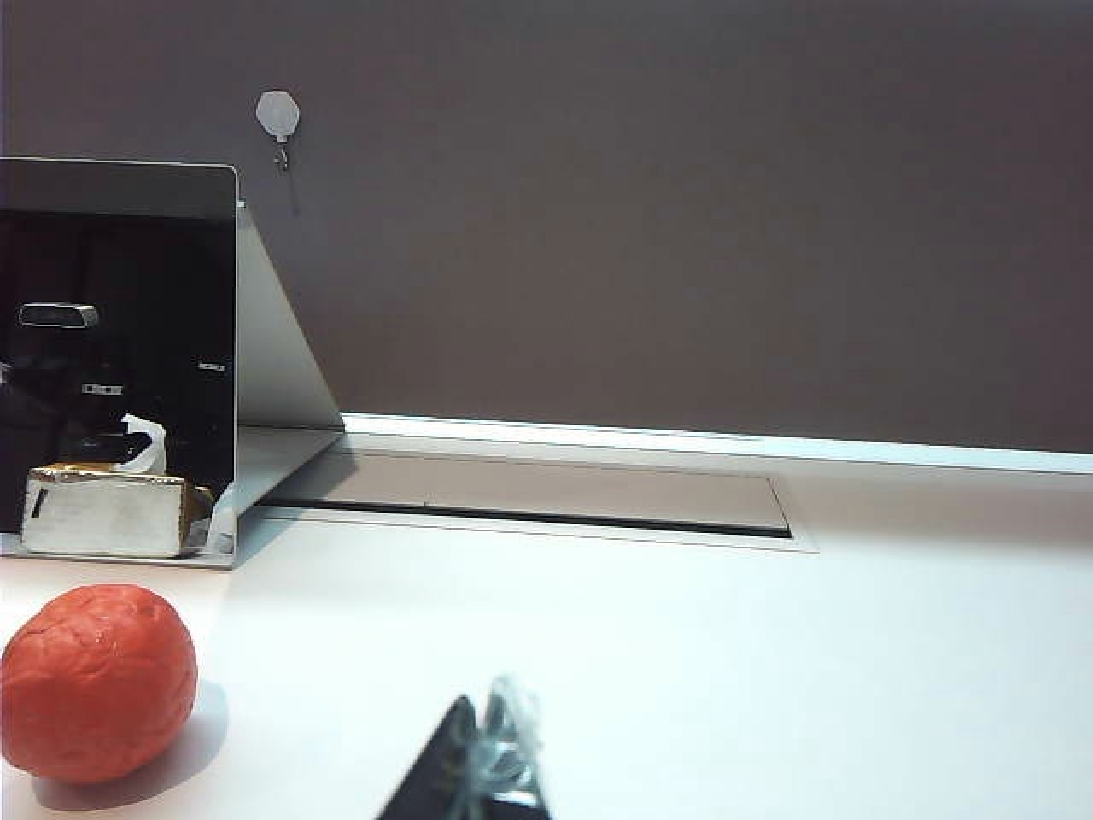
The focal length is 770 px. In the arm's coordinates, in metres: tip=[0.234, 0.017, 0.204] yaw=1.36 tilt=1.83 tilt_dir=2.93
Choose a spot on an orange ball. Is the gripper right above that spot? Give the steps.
Orange ball: pixel (99, 670)
Where the gripper would land: below the image
Offset right in the image ~ -0.157 m
Offset up in the image ~ 0.162 m
Image right, in the arm's axes = (cos(yaw), sin(yaw)) = (cos(1.36), sin(1.36)) = (0.209, 0.978)
Image up, in the arm's axes = (-sin(yaw), cos(yaw)) = (-0.978, 0.209)
Move = offset right * image right + offset up * image up = -0.157 * (0.209, 0.978) + 0.162 * (-0.978, 0.209) = (-0.191, -0.120) m
New position = tip + move = (0.234, 0.017) + (-0.191, -0.120) = (0.043, -0.103) m
Length of the move = sqrt((-0.191)**2 + (-0.120)**2) = 0.226 m
Lined up (within 0.02 m)? 0.226 >= 0.02, so no
